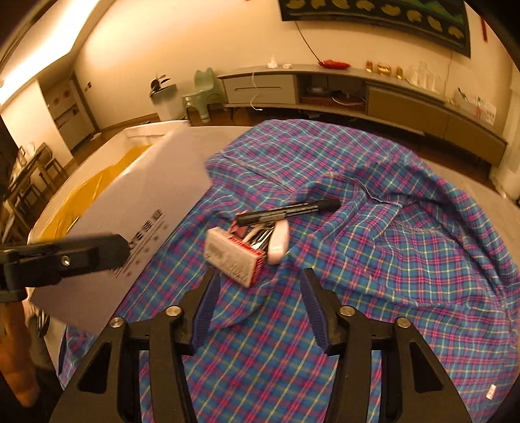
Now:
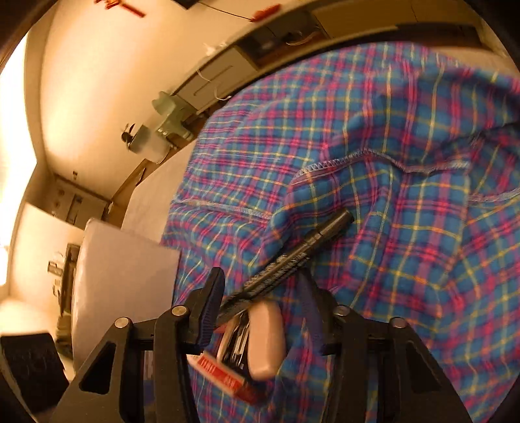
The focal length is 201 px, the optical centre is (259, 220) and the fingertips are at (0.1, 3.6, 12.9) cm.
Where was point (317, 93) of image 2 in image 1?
[347, 148]
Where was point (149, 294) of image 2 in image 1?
[182, 195]
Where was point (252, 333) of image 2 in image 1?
[275, 231]
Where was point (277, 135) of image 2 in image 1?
[314, 155]
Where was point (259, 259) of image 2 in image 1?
[291, 199]
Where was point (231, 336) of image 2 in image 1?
[259, 230]
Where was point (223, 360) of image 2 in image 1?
[249, 241]
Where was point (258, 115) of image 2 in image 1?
[309, 139]
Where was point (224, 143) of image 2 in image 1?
[277, 141]
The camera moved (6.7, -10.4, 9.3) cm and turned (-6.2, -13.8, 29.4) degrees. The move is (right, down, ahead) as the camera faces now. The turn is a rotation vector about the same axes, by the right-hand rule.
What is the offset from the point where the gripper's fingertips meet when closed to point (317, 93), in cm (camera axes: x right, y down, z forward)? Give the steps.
Match in image 1: (347, 148)
Lens distortion: large, but it has little effect on this depth
With the camera's turn undone = (347, 148) rotated by (6.2, 13.8, -29.4) degrees = (353, 57)
Shift in x = 353 - 317 = 36 px
Pixels from centre = 353 - 259 = 94 px
Depth = (focal length · move right - pixels from centre · move ahead) / shift = (201 · 6.7 - 94 · 9.3) / 36 = (1346.7 - 874.2) / 36 = 472.5 / 36 = 13.1 cm
Right of the camera ≈ 4.6 cm
Down from the camera ≈ -10.1 cm
Offset = (right, down, depth) - fingertips = (4.6, -10.1, 13.1) - (0.1, 3.6, 12.9) = (4.5, -13.7, 0.2) cm
Would closing now pinch that exact spot? no
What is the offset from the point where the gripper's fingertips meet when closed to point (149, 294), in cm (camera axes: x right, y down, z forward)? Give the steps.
Match in image 1: (182, 195)
Lens distortion: too large to triangulate
Estimated depth ≈ 18.9 cm
Right of the camera ≈ -12.3 cm
Down from the camera ≈ 8.3 cm
Offset = (right, down, depth) - fingertips = (-12.3, 8.3, 18.9) - (0.1, 3.6, 12.9) = (-12.4, 4.7, 6.0) cm
Would closing now pinch that exact spot? no
